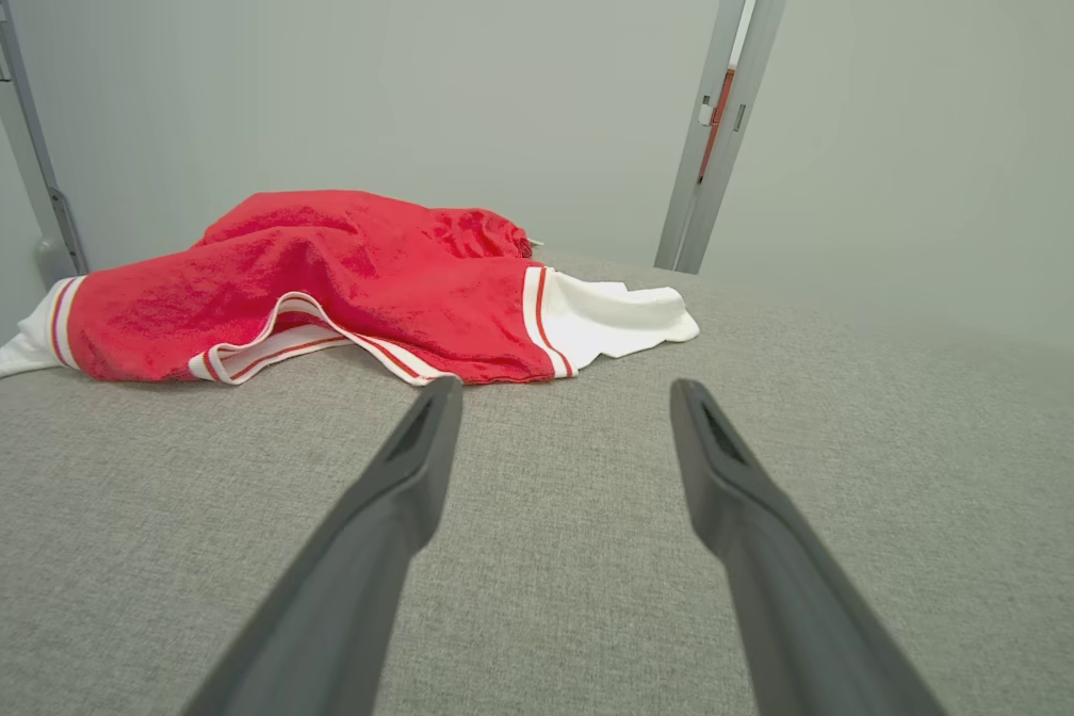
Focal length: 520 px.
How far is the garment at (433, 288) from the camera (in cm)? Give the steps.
Physical span ~ 37.2 cm
Endpoints: (55, 284), (674, 291)
Span in the image = sqrt((674 - 55)**2 + (291 - 284)**2) = 619 px
Depth = focal length * physical span / span in the image = 520 * 37.2 / 619 = 31.3 cm
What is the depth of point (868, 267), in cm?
81.7
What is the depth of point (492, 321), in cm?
32.5
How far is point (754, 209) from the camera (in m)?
0.785
